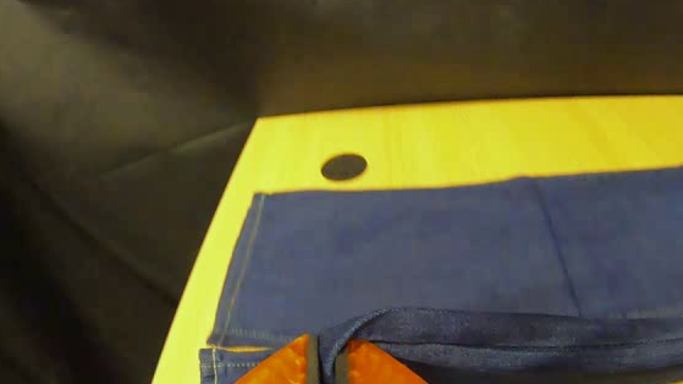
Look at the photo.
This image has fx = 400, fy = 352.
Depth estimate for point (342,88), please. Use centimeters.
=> 48.6 cm
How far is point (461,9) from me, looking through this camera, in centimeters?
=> 39.6 cm
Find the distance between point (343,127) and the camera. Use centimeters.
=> 47.3 cm
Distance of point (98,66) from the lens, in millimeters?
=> 427 mm
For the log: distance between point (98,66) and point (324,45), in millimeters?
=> 307 mm
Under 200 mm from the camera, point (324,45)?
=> no
